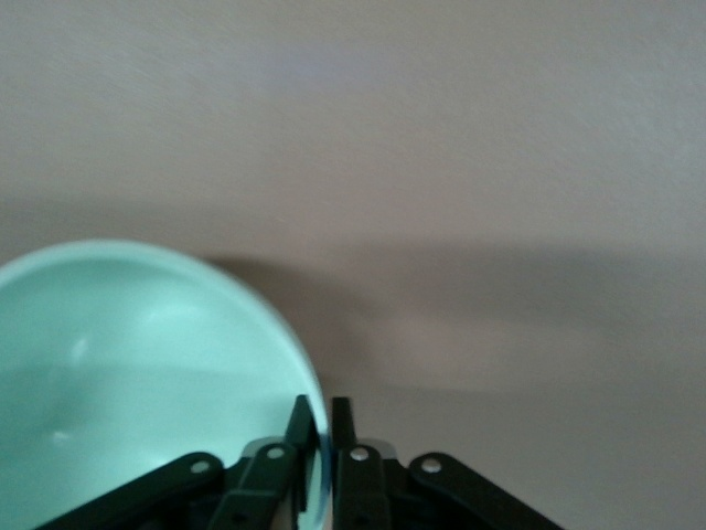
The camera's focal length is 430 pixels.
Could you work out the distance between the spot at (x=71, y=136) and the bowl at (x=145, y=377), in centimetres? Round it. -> 10 centimetres
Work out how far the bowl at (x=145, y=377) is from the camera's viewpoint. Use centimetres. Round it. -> 17 centimetres
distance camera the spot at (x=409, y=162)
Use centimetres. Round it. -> 16 centimetres
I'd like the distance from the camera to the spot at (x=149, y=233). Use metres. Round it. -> 0.17 metres
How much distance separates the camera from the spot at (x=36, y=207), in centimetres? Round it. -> 17 centimetres
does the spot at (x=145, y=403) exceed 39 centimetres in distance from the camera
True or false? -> false
